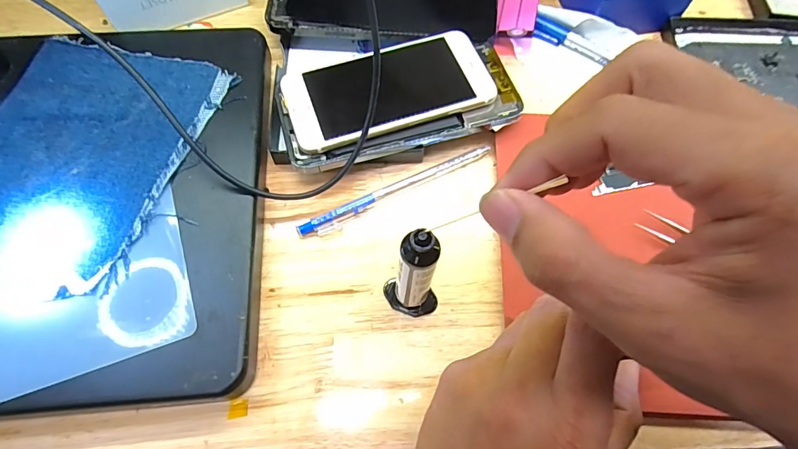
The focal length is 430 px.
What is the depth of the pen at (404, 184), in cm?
28.8
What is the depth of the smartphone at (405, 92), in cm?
29.2
